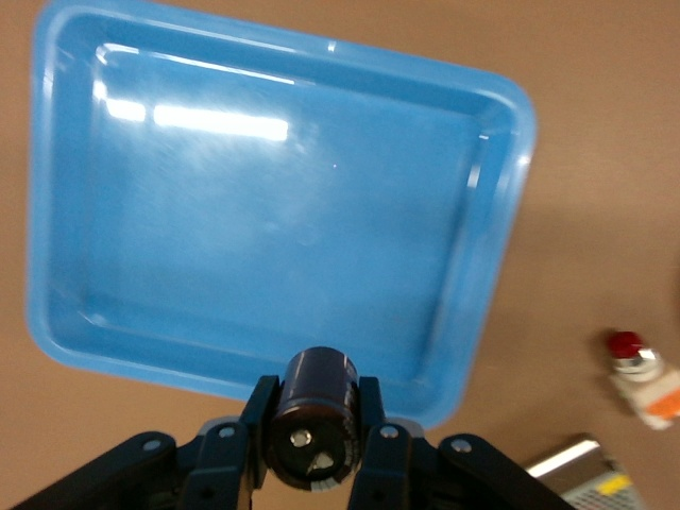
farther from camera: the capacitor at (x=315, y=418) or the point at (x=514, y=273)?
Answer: The point at (x=514, y=273) is the more distant one.
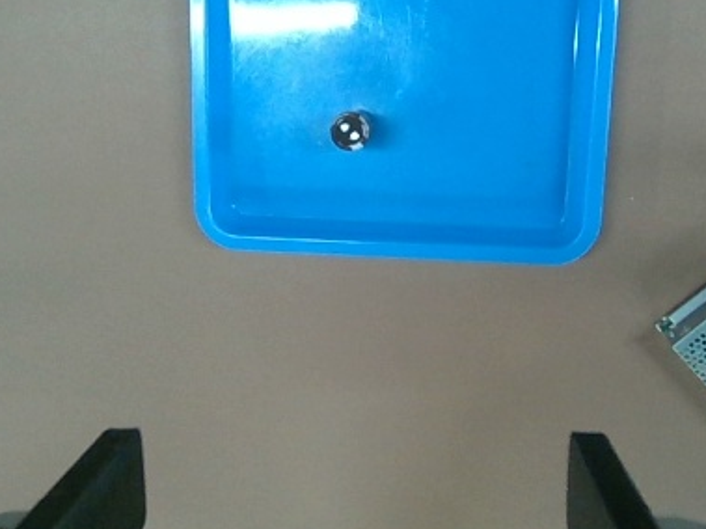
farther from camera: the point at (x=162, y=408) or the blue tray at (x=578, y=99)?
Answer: The point at (x=162, y=408) is the more distant one.
